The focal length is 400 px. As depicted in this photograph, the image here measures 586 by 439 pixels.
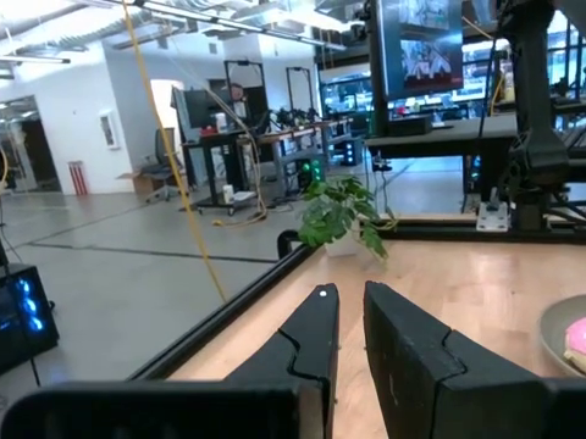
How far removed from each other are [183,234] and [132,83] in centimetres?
280.3

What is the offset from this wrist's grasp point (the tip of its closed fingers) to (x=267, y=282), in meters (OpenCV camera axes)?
(-0.053, 0.077, 0.501)

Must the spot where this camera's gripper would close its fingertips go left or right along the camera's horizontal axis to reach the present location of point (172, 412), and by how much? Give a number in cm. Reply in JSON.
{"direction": "left", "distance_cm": 2.6}

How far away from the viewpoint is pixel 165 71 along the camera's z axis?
5.01m

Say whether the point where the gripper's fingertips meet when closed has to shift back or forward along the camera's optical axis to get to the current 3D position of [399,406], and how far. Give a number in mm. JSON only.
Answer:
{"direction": "back", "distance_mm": 34}

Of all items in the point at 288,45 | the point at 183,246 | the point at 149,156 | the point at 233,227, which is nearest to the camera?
the point at 183,246

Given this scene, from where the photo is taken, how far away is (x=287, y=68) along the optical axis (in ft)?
15.75

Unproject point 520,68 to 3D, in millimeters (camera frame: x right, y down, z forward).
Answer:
(367, -243, 619)

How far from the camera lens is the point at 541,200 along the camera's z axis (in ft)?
2.11

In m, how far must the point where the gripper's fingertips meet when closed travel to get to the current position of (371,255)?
0.60

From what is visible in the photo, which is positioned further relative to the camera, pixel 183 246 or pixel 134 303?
pixel 183 246

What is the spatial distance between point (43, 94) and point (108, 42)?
1.11 m

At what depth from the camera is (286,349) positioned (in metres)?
0.07

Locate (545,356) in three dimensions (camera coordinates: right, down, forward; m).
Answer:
(0.246, 0.134, 0.370)

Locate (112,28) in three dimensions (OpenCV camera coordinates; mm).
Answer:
(-2215, -2355, 4950)

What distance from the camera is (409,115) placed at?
126.8 centimetres

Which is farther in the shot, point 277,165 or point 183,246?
point 277,165

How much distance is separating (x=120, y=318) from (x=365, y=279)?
196.2cm

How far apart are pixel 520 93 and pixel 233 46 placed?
15.993 ft

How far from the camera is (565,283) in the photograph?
50.1 cm

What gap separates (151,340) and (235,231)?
1.74 metres

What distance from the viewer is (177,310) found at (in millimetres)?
2198

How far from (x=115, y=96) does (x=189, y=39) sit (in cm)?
122.9

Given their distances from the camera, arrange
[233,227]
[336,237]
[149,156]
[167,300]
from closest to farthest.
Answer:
[336,237], [167,300], [233,227], [149,156]

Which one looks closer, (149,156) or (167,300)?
(167,300)

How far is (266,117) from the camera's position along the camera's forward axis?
4247 mm

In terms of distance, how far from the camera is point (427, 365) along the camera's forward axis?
0.06 m
